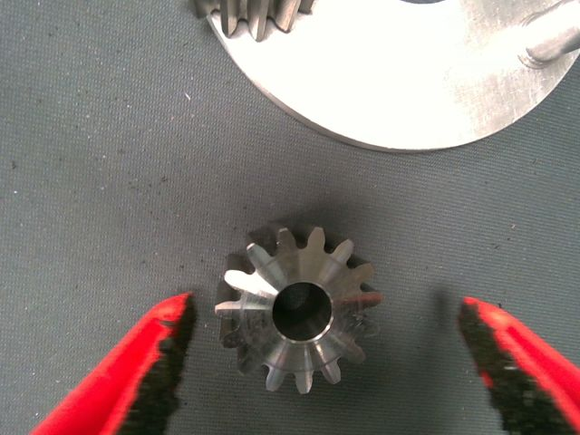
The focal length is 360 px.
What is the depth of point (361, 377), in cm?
12.1
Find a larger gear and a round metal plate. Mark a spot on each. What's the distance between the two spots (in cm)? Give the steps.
Larger gear: pixel (314, 325), depth ≈ 9.4 cm
Round metal plate: pixel (393, 74), depth ≈ 10.7 cm
Offset across the image ≈ 7.6 cm
Depth offset = 10.7 - 9.4 = 1.3 cm
Total distance = √(offset across the image² + depth offset²) = √(7.6² + 1.3²) = 7.7 cm
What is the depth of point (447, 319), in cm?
12.5
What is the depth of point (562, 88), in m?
0.125
